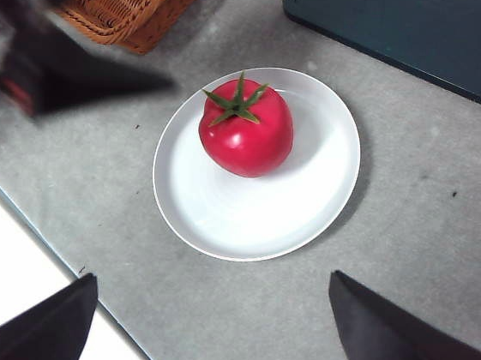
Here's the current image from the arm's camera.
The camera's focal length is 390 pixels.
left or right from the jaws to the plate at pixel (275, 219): right
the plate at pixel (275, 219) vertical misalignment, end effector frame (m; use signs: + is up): -0.07
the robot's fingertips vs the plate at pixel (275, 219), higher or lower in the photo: lower
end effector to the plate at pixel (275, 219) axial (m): 0.20
